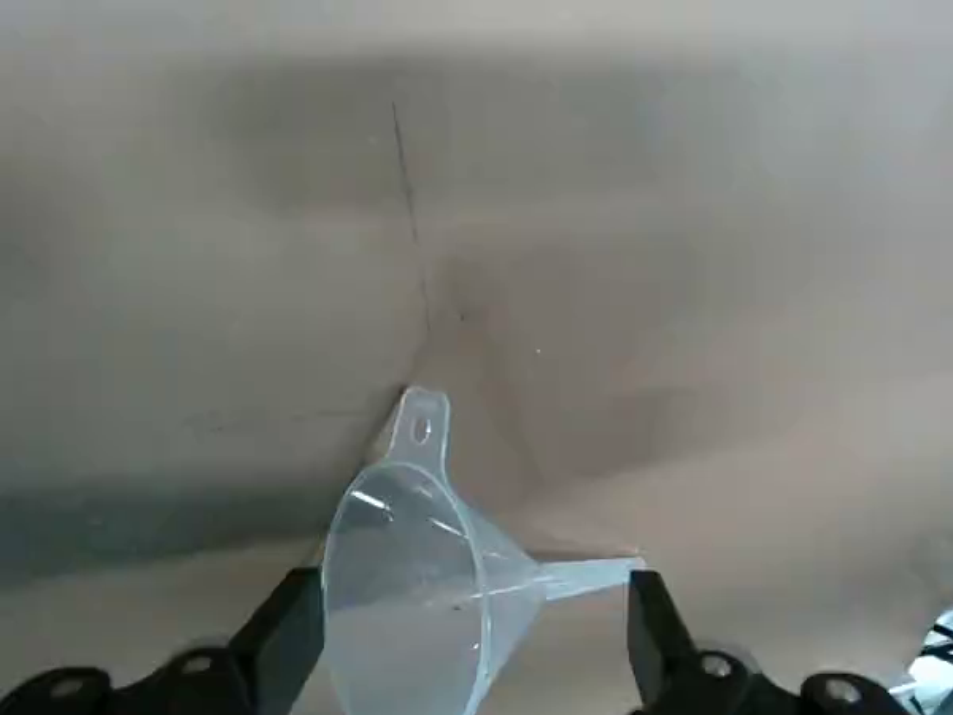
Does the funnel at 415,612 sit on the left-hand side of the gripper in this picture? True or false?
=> true
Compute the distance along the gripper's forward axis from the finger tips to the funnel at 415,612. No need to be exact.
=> 5 cm forward.
